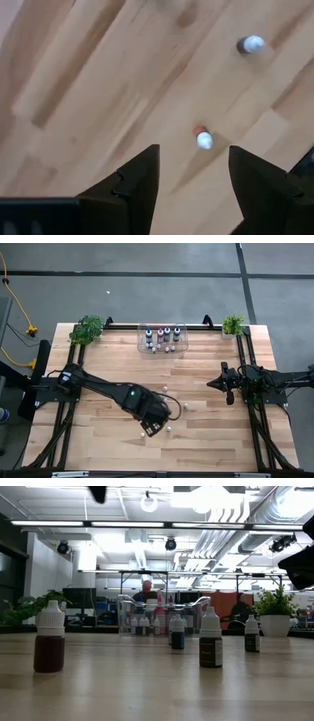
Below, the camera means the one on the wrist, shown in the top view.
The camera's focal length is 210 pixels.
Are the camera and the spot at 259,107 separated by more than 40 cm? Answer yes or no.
no
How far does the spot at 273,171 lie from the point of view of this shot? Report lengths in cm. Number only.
7.3
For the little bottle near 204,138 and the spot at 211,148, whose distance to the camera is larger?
spot at 211,148
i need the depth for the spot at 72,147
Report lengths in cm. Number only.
29.3
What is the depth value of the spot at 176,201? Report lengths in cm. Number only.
31.4
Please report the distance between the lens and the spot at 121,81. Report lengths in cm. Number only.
26.8
